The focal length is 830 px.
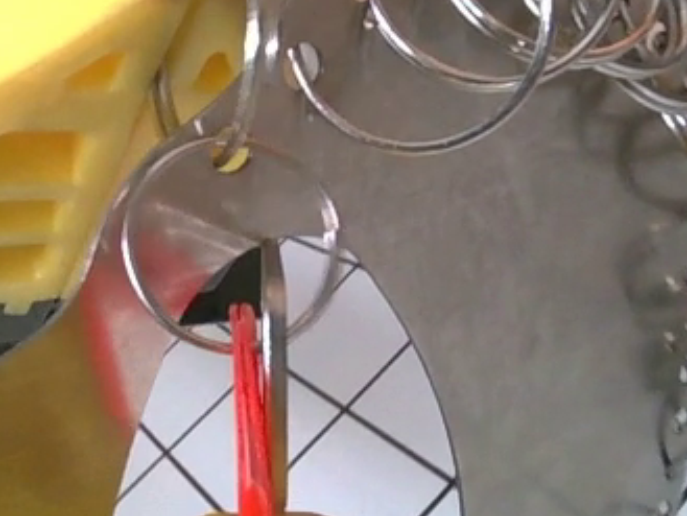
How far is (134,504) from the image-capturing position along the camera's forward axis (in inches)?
21.85

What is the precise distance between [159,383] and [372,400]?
0.202m

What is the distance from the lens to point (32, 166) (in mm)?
85

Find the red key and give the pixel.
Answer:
(249, 437)

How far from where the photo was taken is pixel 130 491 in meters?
0.565

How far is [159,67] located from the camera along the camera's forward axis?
79mm

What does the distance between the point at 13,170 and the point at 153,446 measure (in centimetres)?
53.9

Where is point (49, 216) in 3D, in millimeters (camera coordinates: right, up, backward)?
(-35, 5, -93)

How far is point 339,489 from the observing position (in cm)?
48.7

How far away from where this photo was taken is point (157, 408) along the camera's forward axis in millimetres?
623

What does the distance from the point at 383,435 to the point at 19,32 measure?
453mm

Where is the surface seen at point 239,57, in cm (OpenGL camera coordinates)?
(-1.1, 2.0, -8.4)

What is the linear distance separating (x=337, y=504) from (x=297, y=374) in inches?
4.71

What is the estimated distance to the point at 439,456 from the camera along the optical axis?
1.552 ft

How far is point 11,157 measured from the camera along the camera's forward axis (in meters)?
0.083
